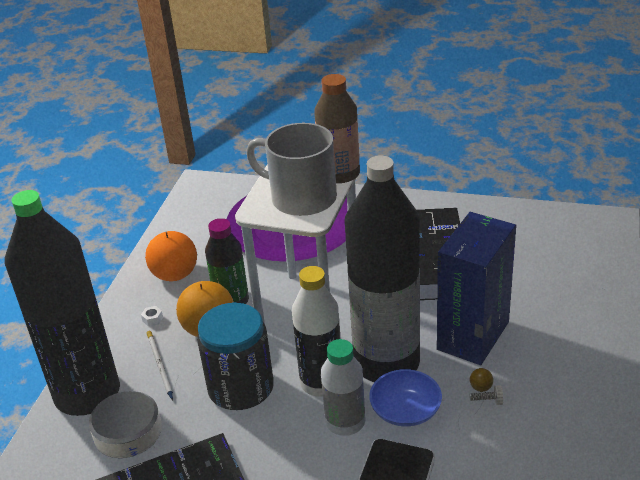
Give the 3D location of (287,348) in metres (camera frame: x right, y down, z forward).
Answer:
(-0.044, 0.147, 1.270)

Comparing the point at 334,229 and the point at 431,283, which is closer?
the point at 431,283

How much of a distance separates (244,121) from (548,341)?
2012mm

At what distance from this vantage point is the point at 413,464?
1.092 meters

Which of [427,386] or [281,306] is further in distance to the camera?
[281,306]

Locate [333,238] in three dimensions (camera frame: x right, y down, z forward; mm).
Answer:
(21, -2, 1438)

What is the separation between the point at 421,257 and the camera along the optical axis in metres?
1.358

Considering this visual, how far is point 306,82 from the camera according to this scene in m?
3.292

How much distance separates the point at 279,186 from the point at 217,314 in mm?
177

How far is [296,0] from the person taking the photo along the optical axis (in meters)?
3.856

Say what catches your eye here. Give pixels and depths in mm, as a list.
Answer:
- bottle (313, 327): 1123 mm

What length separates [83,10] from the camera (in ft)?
12.867

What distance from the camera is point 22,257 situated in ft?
3.460

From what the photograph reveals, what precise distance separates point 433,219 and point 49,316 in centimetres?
60.5

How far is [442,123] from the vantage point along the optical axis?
9.883 ft

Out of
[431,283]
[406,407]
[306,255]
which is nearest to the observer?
[406,407]

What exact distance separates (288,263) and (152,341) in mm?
227

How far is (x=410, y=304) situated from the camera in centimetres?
113.8
